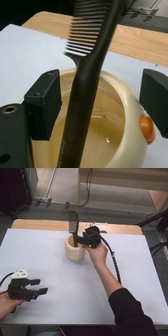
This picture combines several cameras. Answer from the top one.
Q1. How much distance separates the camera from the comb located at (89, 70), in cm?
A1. Approximately 8.8 cm.

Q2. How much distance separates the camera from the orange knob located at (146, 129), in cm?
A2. Approximately 9.2 cm.

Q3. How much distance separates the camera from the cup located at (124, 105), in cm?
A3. Approximately 10.0 cm.

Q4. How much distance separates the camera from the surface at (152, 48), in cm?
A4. Approximately 27.6 cm.

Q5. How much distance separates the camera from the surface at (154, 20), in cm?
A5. Approximately 131.4 cm.

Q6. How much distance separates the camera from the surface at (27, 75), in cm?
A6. Approximately 28.8 cm.

